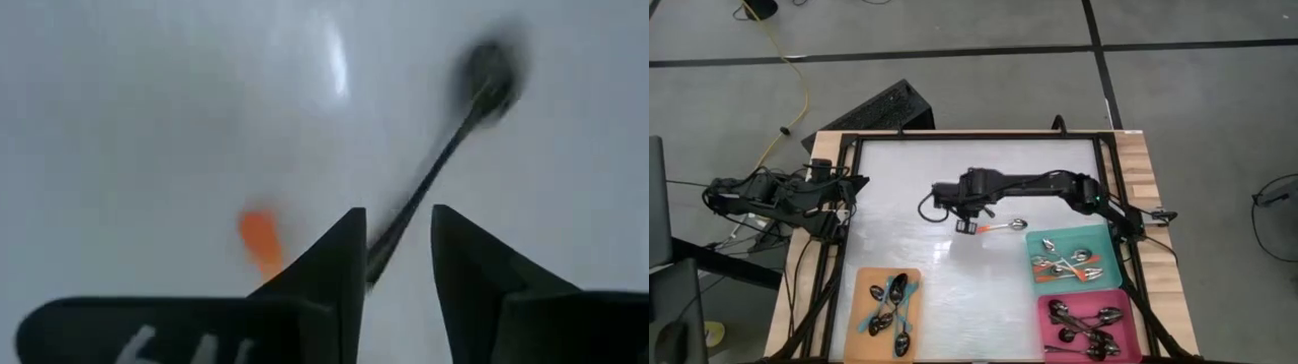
Input: Operator question: is the dark spoon near (473, 90) to the gripper's left in this view? Yes or no?
Output: no
Input: Which way, up or down in its own camera frame, should the end effector shift to point directly at the dark spoon near (473, 90)?
Output: up
Input: the depth at the dark spoon near (473, 90)? I need it in centimeters.
Output: 22.2 centimetres
